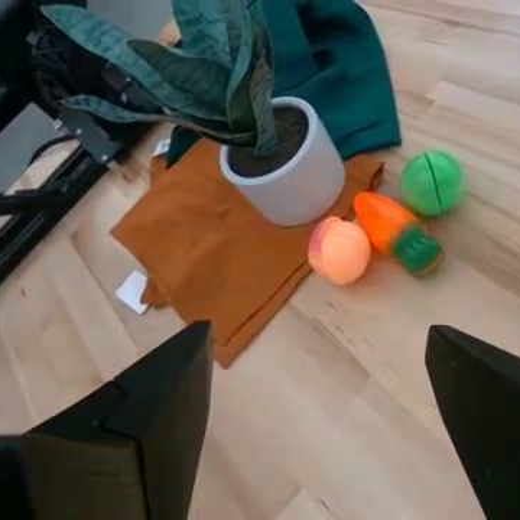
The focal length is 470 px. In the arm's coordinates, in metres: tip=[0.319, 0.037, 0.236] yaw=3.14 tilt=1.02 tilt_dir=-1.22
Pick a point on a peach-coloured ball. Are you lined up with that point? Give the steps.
Peach-coloured ball: at (338, 249)
Going straight down, the gripper lands at: (480, 475)
Error right in the image: about -0.061 m
Error up in the image: about 0.160 m
Image right, in the arm's axes = (cos(yaw), sin(yaw)) = (cos(3.14), sin(3.14)) = (-1.000, 0.002)
Image up, in the arm's axes = (-sin(yaw), cos(yaw)) = (-0.002, -1.000)
Move = error right * image right + error up * image up = -0.061 * (-1.000, 0.002) + 0.160 * (-0.002, -1.000) = (0.061, -0.160) m
New position = tip + move = (0.319, 0.037) + (0.061, -0.160) = (0.380, -0.123) m
Distance to move = sqrt(0.061^2 + (-0.160)^2) = 0.171 m
Lined up (within 0.02 m)? 0.171 >= 0.02, so no
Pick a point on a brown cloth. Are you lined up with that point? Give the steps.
Brown cloth: at (217, 253)
Going straight down, the gripper lands at: (480, 475)
Error right in the image: about -0.196 m
Error up in the image: about 0.214 m
Image right, in the arm's axes = (cos(yaw), sin(yaw)) = (cos(3.14), sin(3.14)) = (-1.000, 0.002)
Image up, in the arm's axes = (-sin(yaw), cos(yaw)) = (-0.002, -1.000)
Move = error right * image right + error up * image up = -0.196 * (-1.000, 0.002) + 0.214 * (-0.002, -1.000) = (0.196, -0.214) m
New position = tip + move = (0.319, 0.037) + (0.196, -0.214) = (0.515, -0.177) m
Distance to move = sqrt(0.196^2 + (-0.214)^2) = 0.290 m
Lined up (within 0.02 m)? 0.290 >= 0.02, so no
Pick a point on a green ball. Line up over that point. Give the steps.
Green ball: at (432, 181)
Going straight down, the gripper lands at: (480, 475)
Error right in the image: about 0.017 m (measured parallel to the ground, though from here the point appears left of the landing spot)
Error up in the image: about 0.198 m
Image right, in the arm's axes = (cos(yaw), sin(yaw)) = (cos(3.14), sin(3.14)) = (-1.000, 0.002)
Image up, in the arm's axes = (-sin(yaw), cos(yaw)) = (-0.002, -1.000)
Move = error right * image right + error up * image up = 0.017 * (-1.000, 0.002) + 0.198 * (-0.002, -1.000) = (-0.017, -0.198) m
New position = tip + move = (0.319, 0.037) + (-0.017, -0.198) = (0.302, -0.161) m
Distance to move = sqrt((-0.017)^2 + (-0.198)^2) = 0.199 m
Lined up before the move (within 0.02 m)? 0.199 >= 0.02, so no
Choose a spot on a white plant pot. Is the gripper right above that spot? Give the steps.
White plant pot: at (282, 162)
Going straight down, the gripper lands at: (480, 475)
Error right in the image: about -0.092 m
Error up in the image: about 0.241 m
Image right, in the arm's axes = (cos(yaw), sin(yaw)) = (cos(3.14), sin(3.14)) = (-1.000, 0.002)
Image up, in the arm's axes = (-sin(yaw), cos(yaw)) = (-0.002, -1.000)
Move = error right * image right + error up * image up = -0.092 * (-1.000, 0.002) + 0.241 * (-0.002, -1.000) = (0.092, -0.241) m
New position = tip + move = (0.319, 0.037) + (0.092, -0.241) = (0.411, -0.204) m
Distance to move = sqrt(0.092^2 + (-0.241)^2) = 0.258 m
Lined up (within 0.02 m)? 0.258 >= 0.02, so no
